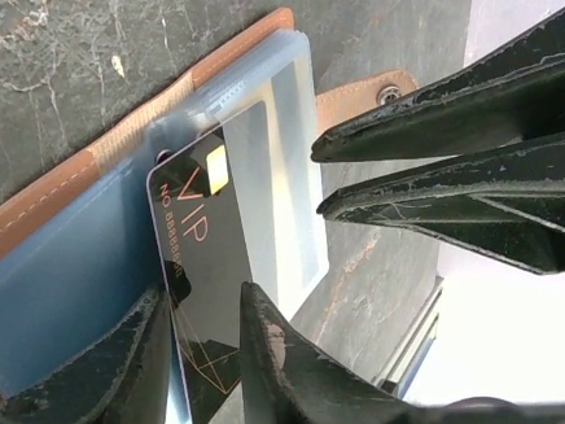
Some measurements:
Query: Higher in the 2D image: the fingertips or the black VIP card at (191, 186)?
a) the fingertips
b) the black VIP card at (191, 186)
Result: b)
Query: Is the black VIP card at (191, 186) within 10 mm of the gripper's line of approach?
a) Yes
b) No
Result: b)
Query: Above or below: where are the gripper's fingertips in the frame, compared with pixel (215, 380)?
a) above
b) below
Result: a)
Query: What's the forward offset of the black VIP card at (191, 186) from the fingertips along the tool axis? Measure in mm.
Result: 17 mm
